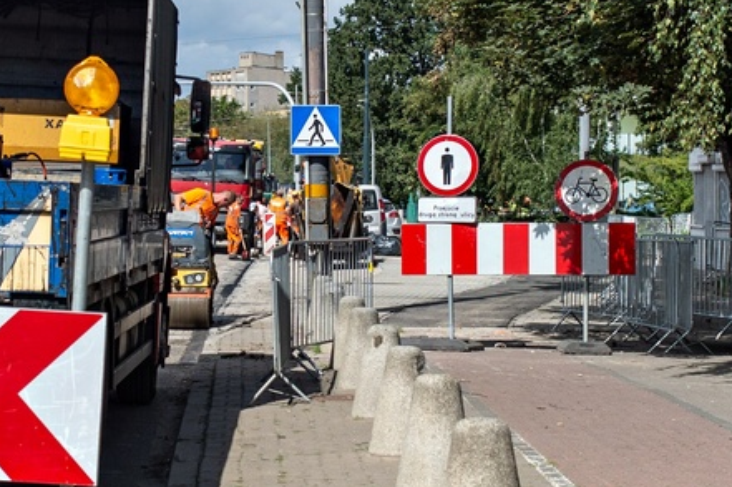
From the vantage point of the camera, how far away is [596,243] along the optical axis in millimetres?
18524

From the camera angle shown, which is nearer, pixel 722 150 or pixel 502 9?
pixel 502 9

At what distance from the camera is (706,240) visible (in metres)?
19.6

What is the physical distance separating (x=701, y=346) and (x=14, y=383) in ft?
48.7

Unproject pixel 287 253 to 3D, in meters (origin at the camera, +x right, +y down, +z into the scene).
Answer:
(-0.74, 0.09, 15.06)

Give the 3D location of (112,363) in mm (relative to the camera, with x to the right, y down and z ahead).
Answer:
(-1656, 782, 10282)

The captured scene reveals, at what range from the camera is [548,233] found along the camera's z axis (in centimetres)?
1848

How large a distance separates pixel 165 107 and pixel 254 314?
1147 centimetres

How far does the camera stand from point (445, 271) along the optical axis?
18331 mm

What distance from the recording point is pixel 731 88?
15.2 metres

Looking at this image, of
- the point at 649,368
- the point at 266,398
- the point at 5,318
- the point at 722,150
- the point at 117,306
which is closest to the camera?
the point at 5,318

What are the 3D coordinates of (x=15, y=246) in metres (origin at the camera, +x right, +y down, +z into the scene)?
(-1.85, 0.02, 8.26)

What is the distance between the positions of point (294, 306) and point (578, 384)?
2.80m

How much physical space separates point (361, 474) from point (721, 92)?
6.10m

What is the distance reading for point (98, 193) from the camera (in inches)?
378

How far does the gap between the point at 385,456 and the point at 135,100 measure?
18.3ft

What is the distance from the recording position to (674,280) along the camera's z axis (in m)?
18.7

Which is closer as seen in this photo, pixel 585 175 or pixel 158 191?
pixel 158 191

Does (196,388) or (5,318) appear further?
(196,388)

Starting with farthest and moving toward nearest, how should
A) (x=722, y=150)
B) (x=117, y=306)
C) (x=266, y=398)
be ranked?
1. (x=722, y=150)
2. (x=266, y=398)
3. (x=117, y=306)

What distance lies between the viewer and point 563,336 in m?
21.2

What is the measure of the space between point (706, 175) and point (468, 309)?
22461 millimetres

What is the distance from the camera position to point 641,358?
60.2 ft
